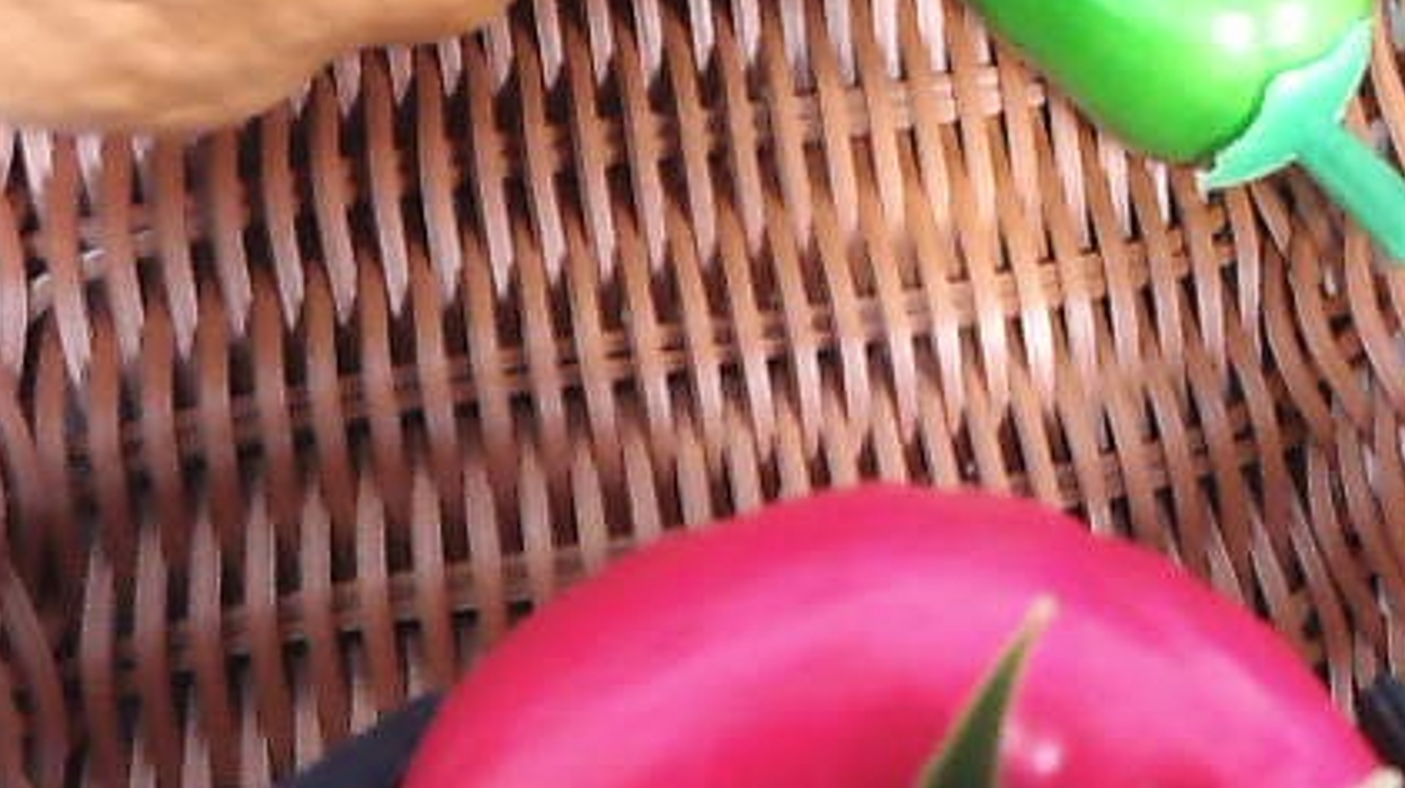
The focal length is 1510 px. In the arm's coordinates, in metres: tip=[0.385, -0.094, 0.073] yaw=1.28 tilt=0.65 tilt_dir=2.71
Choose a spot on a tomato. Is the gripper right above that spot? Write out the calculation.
Tomato: pixel (679, 766)
Where the gripper would land: (928, 729)
Offset right in the image ≈ -0.018 m
Offset up in the image ≈ -0.003 m
Image right, in the arm's axes = (cos(yaw), sin(yaw)) = (cos(1.28), sin(1.28)) = (0.287, 0.958)
Image up, in the arm's axes = (-sin(yaw), cos(yaw)) = (-0.958, 0.287)
Move = offset right × image right + offset up × image up = -0.018 × (0.287, 0.958) + (-0.003) × (-0.958, 0.287) = (-0.002, -0.018) m
New position = tip + move = (0.385, -0.094) + (-0.002, -0.018) = (0.383, -0.112) m
Distance to move = √((-0.002)² + (-0.018)²) = 0.018 m
Lined up (within 0.02 m)? 0.018 < 0.02, so yes
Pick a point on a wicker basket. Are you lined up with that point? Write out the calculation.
Wicker basket: pixel (228, 429)
Where the gripper would land: (928, 729)
Offset right in the image ≈ -0.068 m
Offset up in the image ≈ 0.032 m
Image right, in the arm's axes = (cos(yaw), sin(yaw)) = (cos(1.28), sin(1.28)) = (0.287, 0.958)
Image up, in the arm's axes = (-sin(yaw), cos(yaw)) = (-0.958, 0.287)
Move = offset right × image right + offset up × image up = -0.068 × (0.287, 0.958) + 0.032 × (-0.958, 0.287) = (-0.050, -0.056) m
New position = tip + move = (0.385, -0.094) + (-0.050, -0.056) = (0.335, -0.150) m
Distance to move = √((-0.050)² + (-0.056)²) = 0.075 m
Lined up (within 0.02 m)? 0.075 ≥ 0.02, so no
